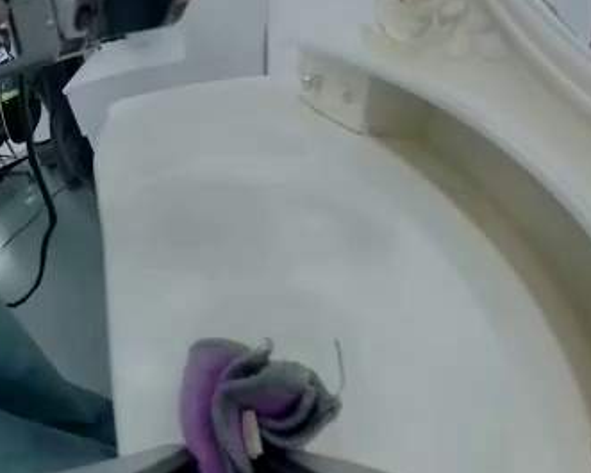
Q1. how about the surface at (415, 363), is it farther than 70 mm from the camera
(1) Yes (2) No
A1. 1

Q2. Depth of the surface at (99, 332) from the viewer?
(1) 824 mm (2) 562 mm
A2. 1

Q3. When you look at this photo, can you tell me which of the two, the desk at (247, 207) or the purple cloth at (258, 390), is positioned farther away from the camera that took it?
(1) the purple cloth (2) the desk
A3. 2

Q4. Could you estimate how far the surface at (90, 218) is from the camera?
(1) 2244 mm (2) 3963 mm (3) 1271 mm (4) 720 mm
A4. 3

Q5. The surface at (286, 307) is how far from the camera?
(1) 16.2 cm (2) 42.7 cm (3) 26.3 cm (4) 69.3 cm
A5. 1

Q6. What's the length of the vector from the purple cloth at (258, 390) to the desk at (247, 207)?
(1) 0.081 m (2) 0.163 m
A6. 2

